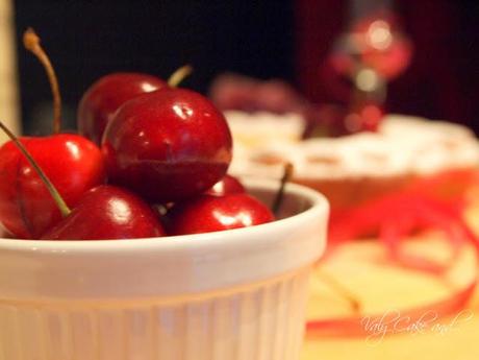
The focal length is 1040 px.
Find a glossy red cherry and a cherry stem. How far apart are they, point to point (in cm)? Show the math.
Glossy red cherry: pixel (167, 145), depth ≈ 19.7 cm
Cherry stem: pixel (50, 72), depth ≈ 22.2 cm
Gap across the image ≈ 3.1 cm
Depth gap = 22.2 − 19.7 = 2.5 cm
Distance = √(gap across the image² + depth gap²) = √(3.1² + 2.5²) = 4.0 cm
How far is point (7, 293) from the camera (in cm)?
18.3
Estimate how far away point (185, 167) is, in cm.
19.8
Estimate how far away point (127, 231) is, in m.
0.189
